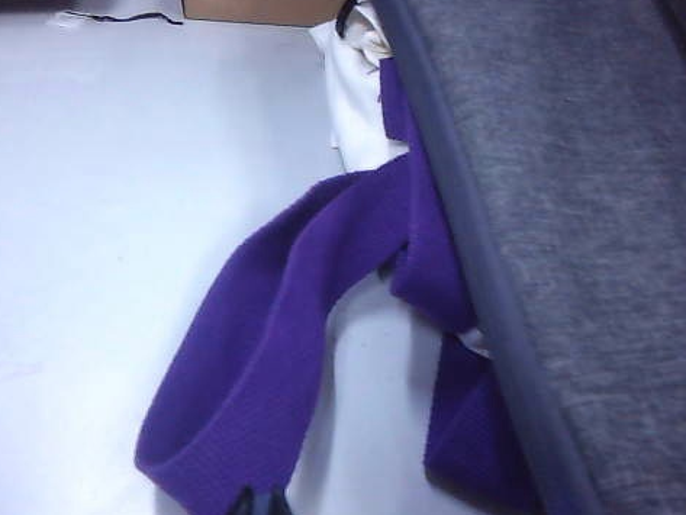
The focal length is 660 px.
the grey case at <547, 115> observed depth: 23.3 cm.
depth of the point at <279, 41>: 44.2 cm.
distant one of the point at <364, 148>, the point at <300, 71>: The point at <300, 71>.
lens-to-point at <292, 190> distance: 33.1 cm.
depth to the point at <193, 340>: 24.8 cm.
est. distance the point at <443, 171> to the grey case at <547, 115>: 4.5 cm.
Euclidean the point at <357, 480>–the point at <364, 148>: 15.2 cm.
